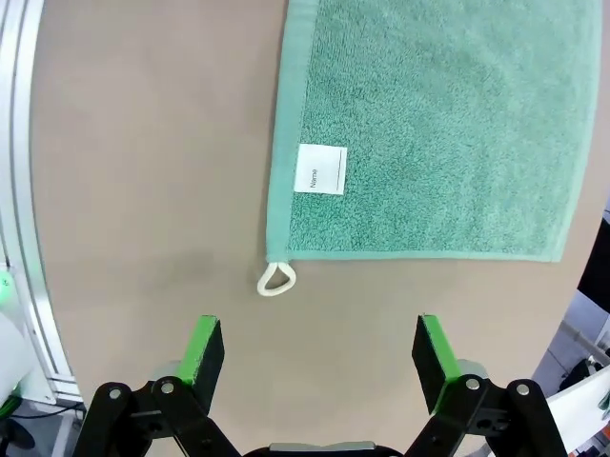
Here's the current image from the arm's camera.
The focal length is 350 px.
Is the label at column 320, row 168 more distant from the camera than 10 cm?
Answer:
Yes
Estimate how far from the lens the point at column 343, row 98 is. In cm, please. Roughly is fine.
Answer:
21
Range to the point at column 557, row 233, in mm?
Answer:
310
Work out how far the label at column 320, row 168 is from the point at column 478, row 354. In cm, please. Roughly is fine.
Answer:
29
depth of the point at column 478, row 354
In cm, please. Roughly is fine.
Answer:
35
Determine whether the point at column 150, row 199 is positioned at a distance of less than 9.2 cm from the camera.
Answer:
No
